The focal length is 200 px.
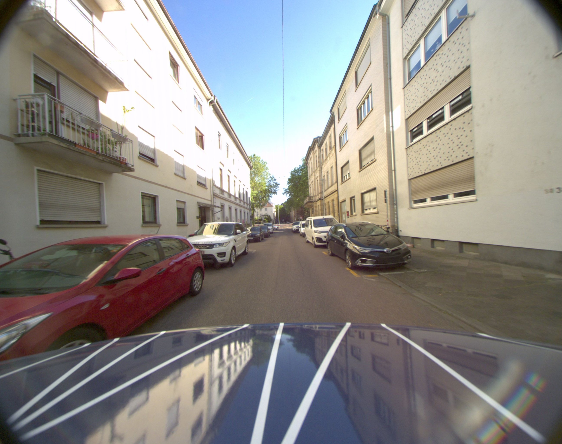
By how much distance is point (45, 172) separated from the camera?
5.15m

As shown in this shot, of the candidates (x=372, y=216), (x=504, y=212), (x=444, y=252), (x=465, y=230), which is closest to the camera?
(x=504, y=212)

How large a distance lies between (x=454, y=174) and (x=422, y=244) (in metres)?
3.03

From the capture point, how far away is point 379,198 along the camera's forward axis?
11357 mm

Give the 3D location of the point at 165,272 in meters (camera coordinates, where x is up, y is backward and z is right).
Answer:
(-0.87, -3.56, -2.09)

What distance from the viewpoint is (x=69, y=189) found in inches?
229

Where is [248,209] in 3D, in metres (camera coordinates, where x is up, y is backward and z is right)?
(2.47, -33.63, -5.75)

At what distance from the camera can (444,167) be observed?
713cm

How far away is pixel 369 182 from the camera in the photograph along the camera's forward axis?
41.5 feet

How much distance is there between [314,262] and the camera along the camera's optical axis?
8.32 m

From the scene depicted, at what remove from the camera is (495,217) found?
214 inches

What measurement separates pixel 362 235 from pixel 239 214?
21.7 m

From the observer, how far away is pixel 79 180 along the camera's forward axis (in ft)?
19.6

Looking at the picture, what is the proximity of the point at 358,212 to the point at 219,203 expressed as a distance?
12442 millimetres

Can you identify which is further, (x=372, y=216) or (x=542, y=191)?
(x=372, y=216)

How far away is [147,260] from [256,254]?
7.92m

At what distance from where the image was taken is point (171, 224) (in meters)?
10.8

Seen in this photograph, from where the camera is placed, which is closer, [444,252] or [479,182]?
[479,182]

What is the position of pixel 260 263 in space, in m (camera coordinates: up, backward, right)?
(-1.69, -8.41, -0.93)

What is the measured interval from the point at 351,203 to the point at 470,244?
10509 millimetres

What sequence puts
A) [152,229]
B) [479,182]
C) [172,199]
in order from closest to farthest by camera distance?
1. [479,182]
2. [152,229]
3. [172,199]

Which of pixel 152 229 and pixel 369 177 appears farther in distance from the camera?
pixel 369 177

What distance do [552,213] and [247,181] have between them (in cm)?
3234
